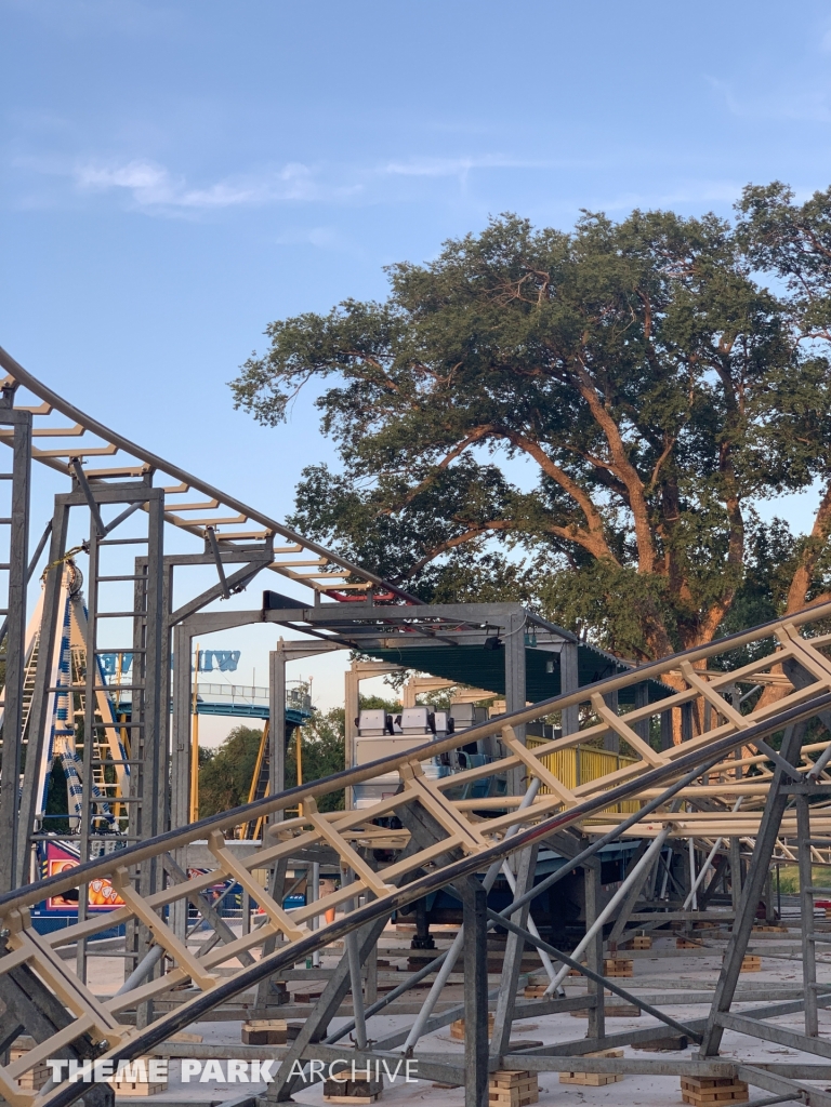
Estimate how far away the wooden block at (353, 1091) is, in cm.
844.5
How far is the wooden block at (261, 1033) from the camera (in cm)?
1018.0
